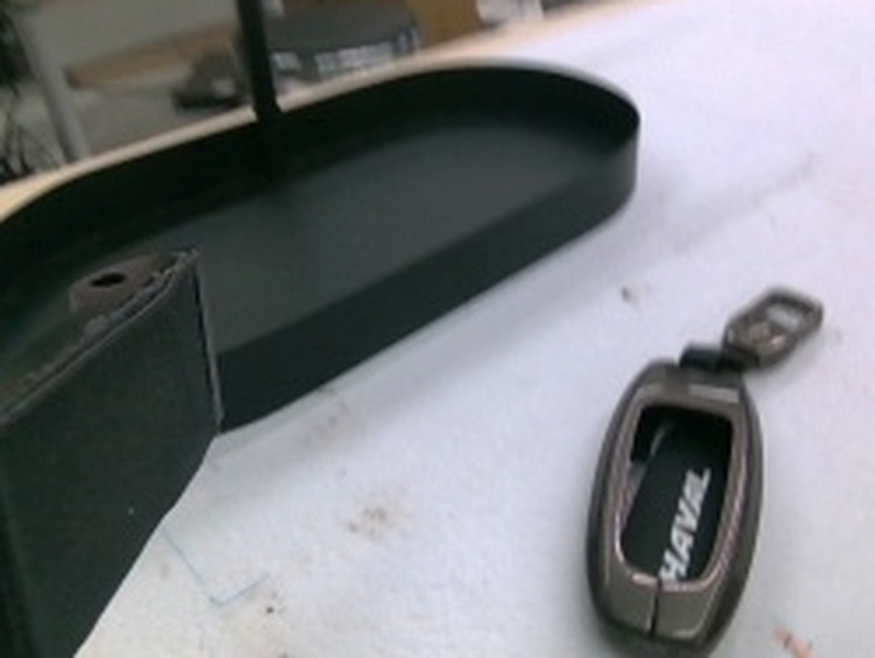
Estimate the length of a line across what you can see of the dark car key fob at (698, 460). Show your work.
Actual size ~ 4.0 cm
Opposite edges: (607, 434), (761, 478)
Size in pixels = sqrt((761 - 607)**2 + (478 - 434)**2) = 160 px
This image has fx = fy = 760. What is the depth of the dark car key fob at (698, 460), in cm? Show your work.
Depth = focal length * actual size / size in pixels = 760 * 4.0 / 160 = 19.0 cm
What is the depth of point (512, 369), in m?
0.252
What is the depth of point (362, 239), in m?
0.329
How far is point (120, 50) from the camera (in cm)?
167.5
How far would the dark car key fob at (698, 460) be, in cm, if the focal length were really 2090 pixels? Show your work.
Depth = focal length * actual size / size in pixels = 2090 * 4.0 / 160 = 52.2 cm
